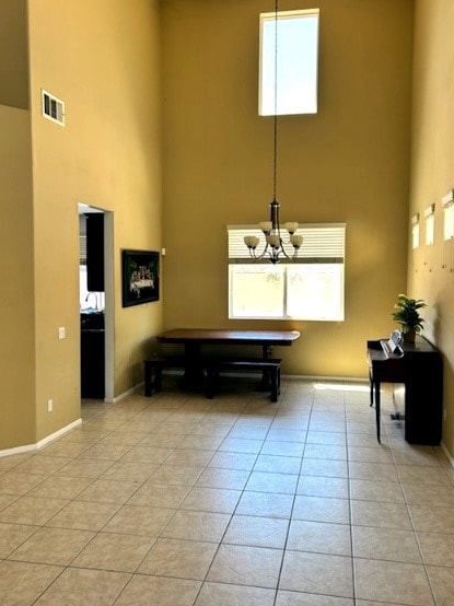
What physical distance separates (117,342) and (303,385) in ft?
8.99

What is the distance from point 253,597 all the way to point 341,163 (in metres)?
5.99

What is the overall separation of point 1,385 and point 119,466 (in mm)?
1309

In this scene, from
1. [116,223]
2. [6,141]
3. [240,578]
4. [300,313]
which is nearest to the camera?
[240,578]

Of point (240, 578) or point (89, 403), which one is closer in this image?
point (240, 578)

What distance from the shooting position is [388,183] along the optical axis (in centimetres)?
692

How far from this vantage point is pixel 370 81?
690cm

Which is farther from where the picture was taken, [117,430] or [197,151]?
[197,151]

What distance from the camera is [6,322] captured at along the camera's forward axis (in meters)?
4.37

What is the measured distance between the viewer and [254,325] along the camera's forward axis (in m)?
7.45

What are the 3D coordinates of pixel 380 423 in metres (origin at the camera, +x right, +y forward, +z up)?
(1.62, 5.06, -1.27)

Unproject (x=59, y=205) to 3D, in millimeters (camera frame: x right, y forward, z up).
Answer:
(-1678, 4865, 983)

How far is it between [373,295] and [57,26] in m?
5.18

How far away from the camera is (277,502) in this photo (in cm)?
348

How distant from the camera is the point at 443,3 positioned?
15.6ft

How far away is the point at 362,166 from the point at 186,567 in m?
5.92

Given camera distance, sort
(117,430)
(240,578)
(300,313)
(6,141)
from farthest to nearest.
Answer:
(300,313) > (117,430) > (6,141) > (240,578)

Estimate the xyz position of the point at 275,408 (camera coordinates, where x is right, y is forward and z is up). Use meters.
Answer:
(0.59, 5.90, -1.29)

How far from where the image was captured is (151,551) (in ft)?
9.41

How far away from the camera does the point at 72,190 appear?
16.8ft

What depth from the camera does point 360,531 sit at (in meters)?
3.08

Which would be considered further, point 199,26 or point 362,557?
point 199,26

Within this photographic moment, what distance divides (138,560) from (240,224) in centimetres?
535
